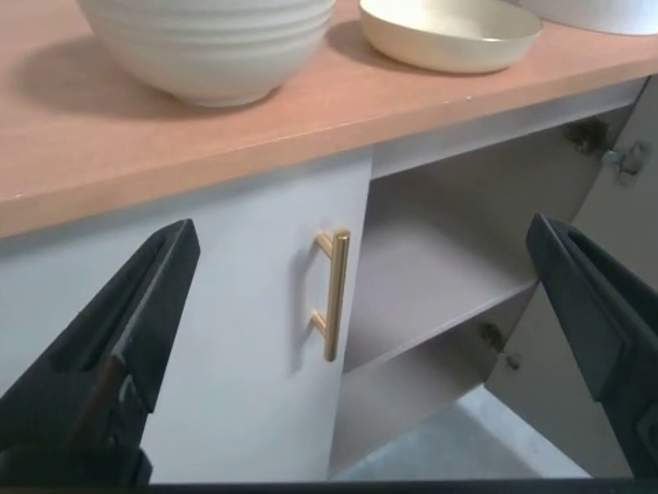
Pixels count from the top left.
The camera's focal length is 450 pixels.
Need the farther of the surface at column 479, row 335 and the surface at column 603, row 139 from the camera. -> The surface at column 479, row 335.
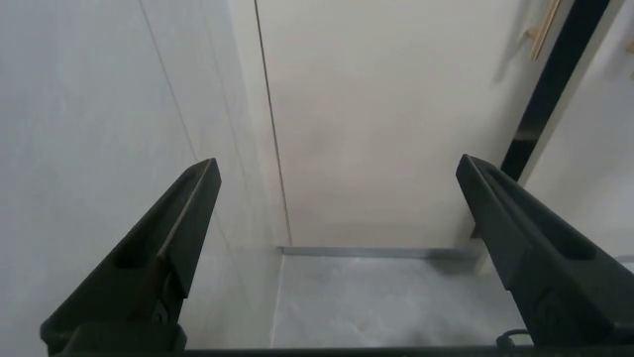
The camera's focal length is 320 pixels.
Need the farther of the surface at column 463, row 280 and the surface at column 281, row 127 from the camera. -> The surface at column 463, row 280.
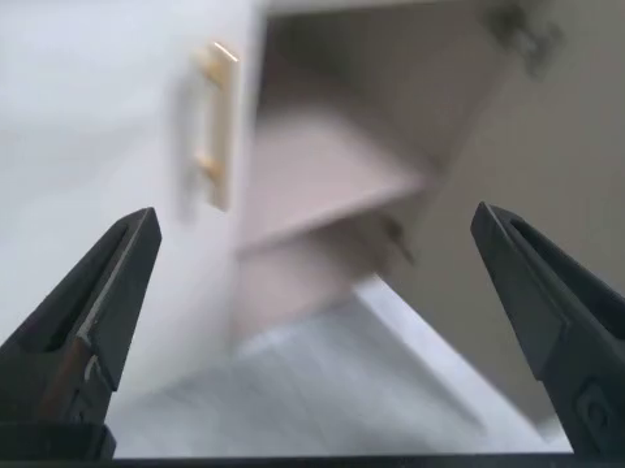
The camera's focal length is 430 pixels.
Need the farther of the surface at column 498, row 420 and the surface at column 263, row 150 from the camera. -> The surface at column 498, row 420.
